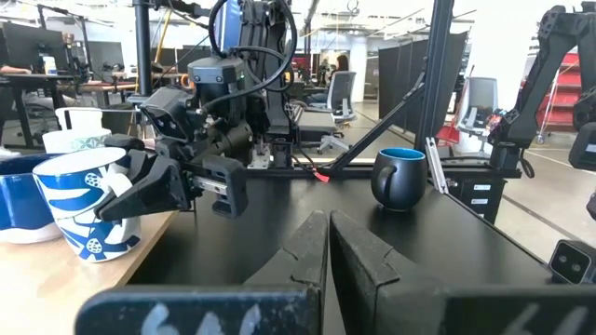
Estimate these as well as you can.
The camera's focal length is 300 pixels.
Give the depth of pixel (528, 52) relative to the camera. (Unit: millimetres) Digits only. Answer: 3473
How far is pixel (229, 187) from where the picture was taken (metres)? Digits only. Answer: 0.29
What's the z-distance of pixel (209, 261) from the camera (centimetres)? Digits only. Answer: 43
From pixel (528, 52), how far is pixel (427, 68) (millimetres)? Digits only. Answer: 3797
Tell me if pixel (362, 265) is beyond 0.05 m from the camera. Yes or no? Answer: Yes
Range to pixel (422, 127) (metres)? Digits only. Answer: 0.75
